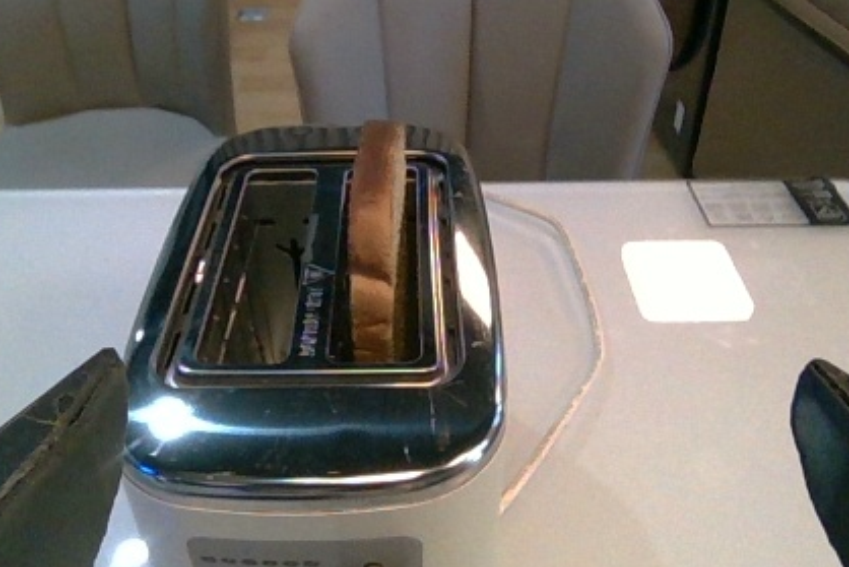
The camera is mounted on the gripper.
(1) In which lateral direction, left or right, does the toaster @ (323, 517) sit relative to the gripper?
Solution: left
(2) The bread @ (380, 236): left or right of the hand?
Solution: left
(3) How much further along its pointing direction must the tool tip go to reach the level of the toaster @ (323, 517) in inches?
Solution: 4
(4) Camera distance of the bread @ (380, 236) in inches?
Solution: 13
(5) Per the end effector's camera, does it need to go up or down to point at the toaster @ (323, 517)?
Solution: down
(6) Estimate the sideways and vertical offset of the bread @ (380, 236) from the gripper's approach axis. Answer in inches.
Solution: left 1 and down 4
